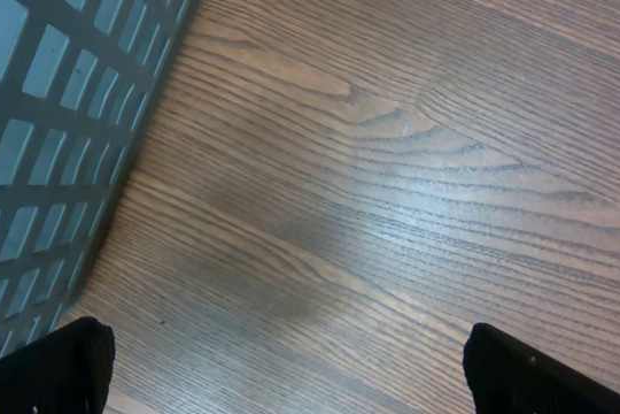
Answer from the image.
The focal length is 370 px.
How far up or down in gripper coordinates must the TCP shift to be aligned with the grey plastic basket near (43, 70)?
58 millimetres up
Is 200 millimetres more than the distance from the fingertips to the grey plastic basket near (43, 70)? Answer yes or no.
yes
